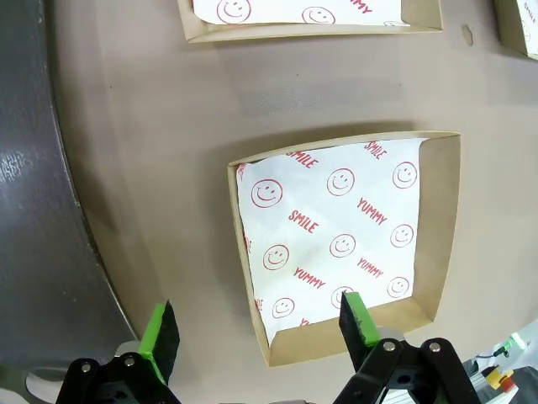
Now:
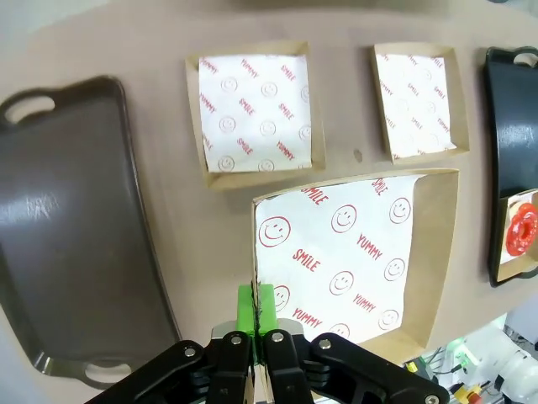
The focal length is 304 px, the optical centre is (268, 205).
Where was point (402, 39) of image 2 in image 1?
out of view
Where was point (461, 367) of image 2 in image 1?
[504, 350]
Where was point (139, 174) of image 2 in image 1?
[62, 45]
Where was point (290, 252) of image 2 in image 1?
moved
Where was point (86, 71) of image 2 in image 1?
out of view
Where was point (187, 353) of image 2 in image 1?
on the gripper
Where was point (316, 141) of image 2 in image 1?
out of view
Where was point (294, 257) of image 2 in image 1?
moved
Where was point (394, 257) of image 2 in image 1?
moved
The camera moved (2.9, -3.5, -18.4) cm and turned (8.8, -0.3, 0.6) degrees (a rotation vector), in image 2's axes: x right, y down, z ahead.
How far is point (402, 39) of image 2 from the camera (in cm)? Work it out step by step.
Same point in image 1: out of view, so can't triangulate
Depth by eye ~ 32.7 cm
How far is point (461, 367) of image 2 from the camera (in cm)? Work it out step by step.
Same point in image 1: (504, 350)
Lens distortion: too large to triangulate
Depth by eye ~ 61.4 cm
